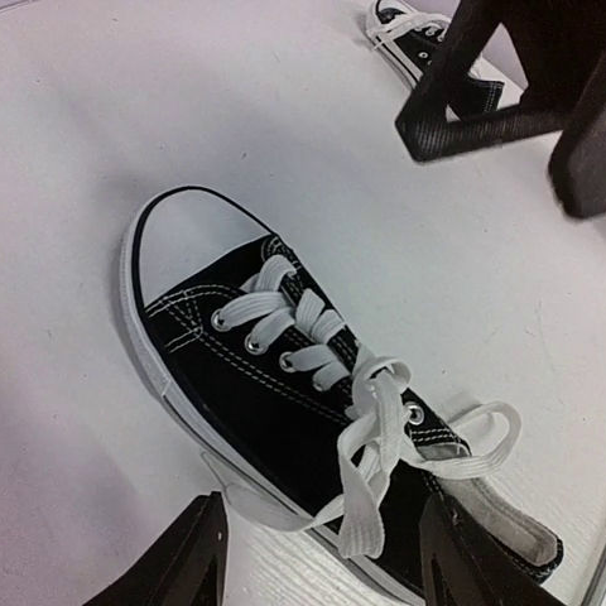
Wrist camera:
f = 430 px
Operator: Lateral shift needed to align the end effector with the white rubber sole at column 235, row 470?
Robot: 0.04 metres to the left
Operator: Self-check: in my camera frame, up or down to aim at the shoe at column 198, row 280?
Robot: Up
Operator: Tell me whether the shoe at column 198, row 280 is left or right of the end effector.
Robot: Left
Operator: What is the projected distance from the fingertips to the white rubber sole at column 235, row 470 along the approach direction?
Robot: 0.06 metres
Operator: What forward advance puts the fingertips level with the shoe at column 198, row 280?
Robot: 0.10 metres
